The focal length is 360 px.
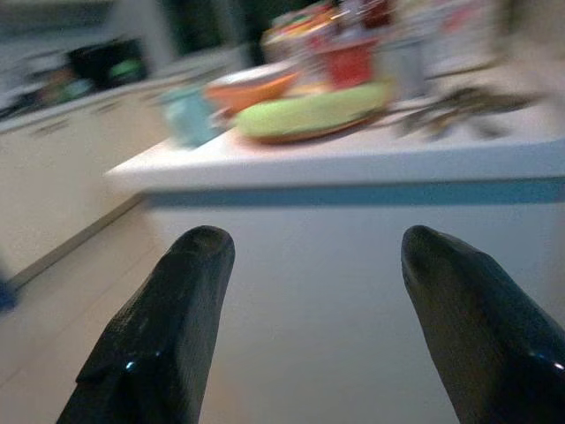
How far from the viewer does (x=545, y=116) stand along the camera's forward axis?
35.5cm

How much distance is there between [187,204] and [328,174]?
0.744ft

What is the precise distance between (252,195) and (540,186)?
0.315 m

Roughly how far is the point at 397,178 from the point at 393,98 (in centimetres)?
21.1

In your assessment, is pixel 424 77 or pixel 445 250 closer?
pixel 445 250

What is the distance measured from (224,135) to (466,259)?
0.527m

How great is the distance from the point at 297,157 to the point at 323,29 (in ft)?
1.587

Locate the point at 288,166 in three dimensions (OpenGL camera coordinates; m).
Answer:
(0.003, 0.053, -0.417)

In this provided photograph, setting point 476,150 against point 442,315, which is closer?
point 442,315

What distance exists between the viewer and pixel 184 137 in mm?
541

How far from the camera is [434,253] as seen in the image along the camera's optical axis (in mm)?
85

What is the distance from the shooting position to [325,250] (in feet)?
1.553

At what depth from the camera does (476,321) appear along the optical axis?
0.214 ft

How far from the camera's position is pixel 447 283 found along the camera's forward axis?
78 millimetres

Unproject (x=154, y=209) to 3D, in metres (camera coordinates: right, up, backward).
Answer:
(-0.205, 0.003, -0.554)

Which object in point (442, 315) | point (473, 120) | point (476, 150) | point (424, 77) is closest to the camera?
point (442, 315)

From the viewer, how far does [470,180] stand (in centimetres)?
35.7

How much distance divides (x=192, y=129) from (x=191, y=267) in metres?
0.504

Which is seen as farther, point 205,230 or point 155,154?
point 155,154

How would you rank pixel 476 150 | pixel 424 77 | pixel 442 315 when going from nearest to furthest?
pixel 442 315
pixel 476 150
pixel 424 77

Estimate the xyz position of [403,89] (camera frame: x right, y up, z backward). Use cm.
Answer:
(17.6, 18.3, -53.2)

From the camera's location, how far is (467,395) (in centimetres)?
6.9

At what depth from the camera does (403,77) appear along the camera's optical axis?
52.3cm
